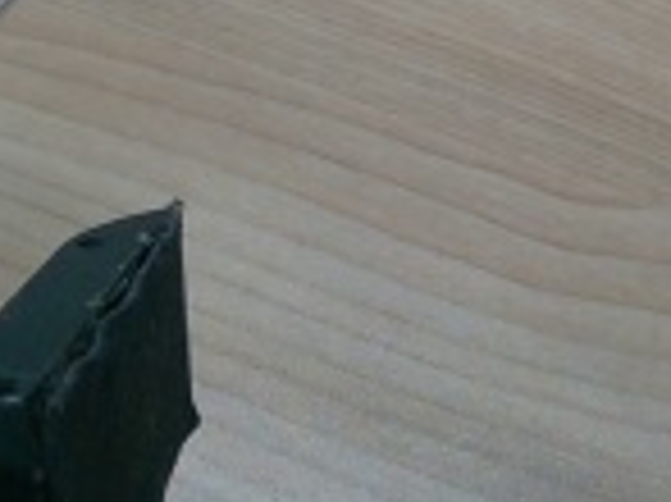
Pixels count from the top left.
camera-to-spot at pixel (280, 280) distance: 16.0 centimetres
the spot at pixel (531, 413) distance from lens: 14.4 centimetres
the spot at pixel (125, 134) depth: 18.0 centimetres
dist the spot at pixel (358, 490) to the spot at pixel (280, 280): 3.7 centimetres
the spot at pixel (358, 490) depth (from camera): 14.0 centimetres
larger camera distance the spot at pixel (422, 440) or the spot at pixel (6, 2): The spot at pixel (6, 2)
